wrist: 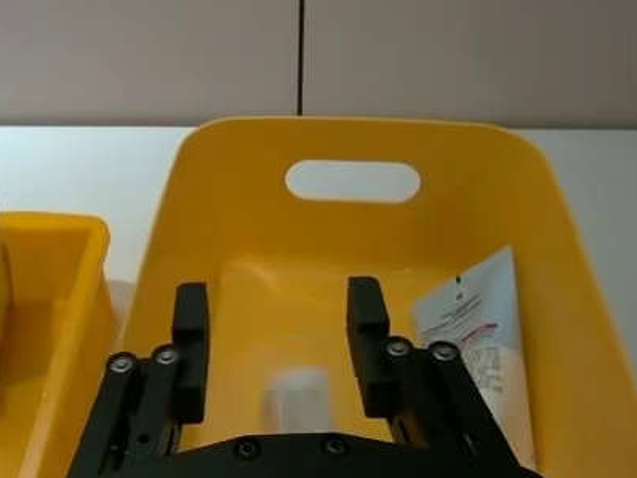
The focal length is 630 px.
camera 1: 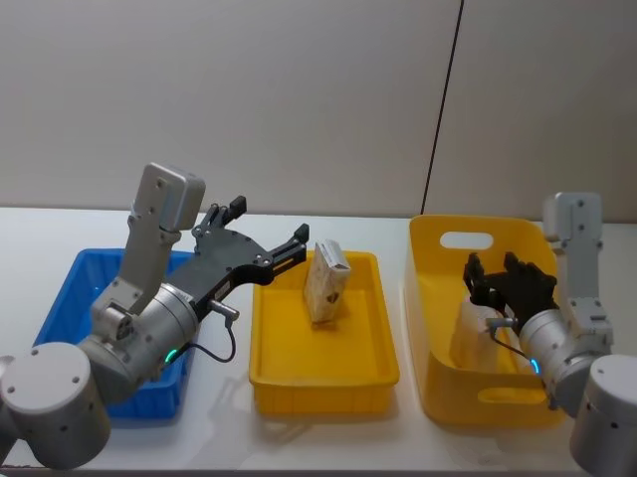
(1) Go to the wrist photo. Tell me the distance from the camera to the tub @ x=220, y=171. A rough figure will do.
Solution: It's 374 mm away.
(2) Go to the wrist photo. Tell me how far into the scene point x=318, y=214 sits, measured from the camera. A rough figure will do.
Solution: Around 408 mm.
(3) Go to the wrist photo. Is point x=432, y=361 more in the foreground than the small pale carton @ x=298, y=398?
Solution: Yep
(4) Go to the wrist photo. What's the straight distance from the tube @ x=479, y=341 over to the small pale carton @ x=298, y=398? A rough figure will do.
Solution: Looks like 106 mm.
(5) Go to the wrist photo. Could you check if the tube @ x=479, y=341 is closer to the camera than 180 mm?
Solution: Nope
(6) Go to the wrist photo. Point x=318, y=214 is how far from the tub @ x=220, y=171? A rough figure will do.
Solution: I get 73 mm.
